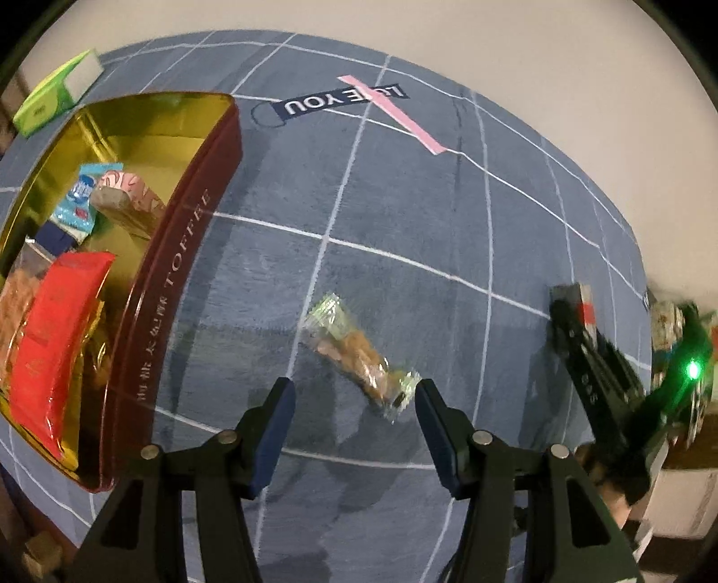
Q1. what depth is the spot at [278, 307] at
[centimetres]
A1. approximately 15 cm

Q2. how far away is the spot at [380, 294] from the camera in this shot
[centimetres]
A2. approximately 17 cm

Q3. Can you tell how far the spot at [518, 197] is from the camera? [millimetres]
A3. approximately 222 mm

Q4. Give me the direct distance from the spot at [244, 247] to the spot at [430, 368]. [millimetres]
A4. approximately 135 mm

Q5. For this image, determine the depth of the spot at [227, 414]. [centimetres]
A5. approximately 13 cm

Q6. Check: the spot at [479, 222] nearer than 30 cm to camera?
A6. yes

